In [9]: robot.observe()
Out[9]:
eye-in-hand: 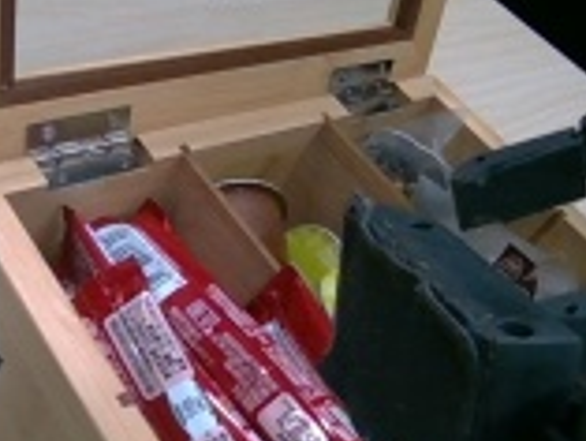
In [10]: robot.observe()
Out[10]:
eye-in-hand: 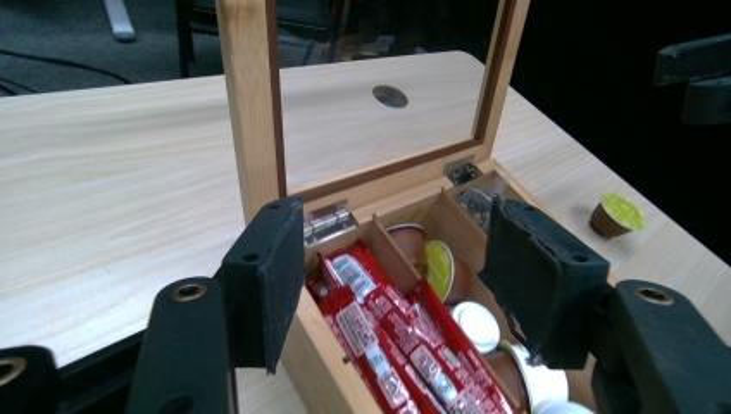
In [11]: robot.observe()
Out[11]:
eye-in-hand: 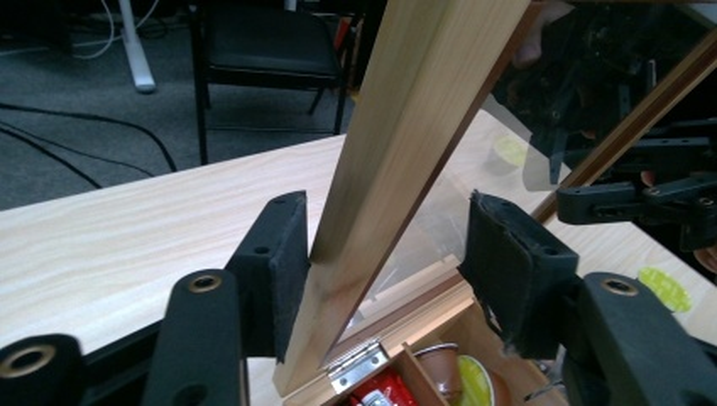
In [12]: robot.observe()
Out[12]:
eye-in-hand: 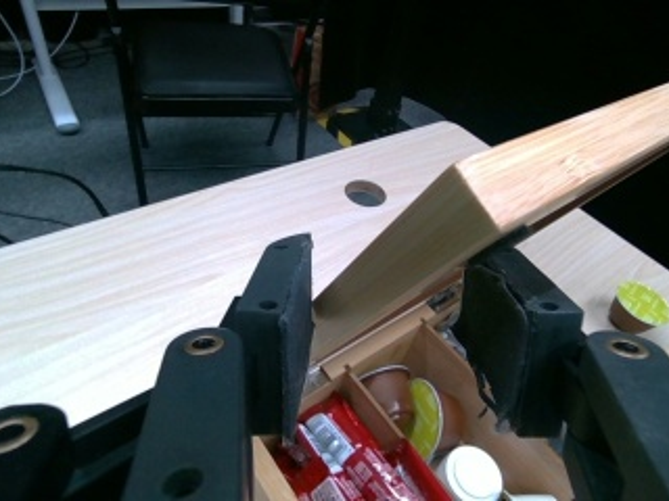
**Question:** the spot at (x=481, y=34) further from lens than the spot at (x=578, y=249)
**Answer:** yes

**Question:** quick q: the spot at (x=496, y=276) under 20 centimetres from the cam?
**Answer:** yes

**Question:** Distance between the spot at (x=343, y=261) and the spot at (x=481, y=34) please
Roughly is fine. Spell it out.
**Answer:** one hundred twenty-six centimetres

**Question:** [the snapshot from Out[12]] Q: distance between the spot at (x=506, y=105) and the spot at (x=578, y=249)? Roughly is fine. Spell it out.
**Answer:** ninety-seven centimetres

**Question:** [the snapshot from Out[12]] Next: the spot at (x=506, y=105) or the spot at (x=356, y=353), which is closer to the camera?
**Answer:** the spot at (x=356, y=353)

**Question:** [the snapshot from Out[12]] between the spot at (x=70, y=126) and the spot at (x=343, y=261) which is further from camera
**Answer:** the spot at (x=70, y=126)

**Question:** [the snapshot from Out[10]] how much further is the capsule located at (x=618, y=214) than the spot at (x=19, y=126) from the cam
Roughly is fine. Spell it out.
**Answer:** ten centimetres

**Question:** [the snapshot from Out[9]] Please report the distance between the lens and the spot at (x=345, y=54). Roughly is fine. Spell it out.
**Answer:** thirty-two centimetres

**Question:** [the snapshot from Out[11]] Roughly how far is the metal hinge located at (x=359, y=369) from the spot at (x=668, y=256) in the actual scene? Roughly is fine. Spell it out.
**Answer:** forty-eight centimetres

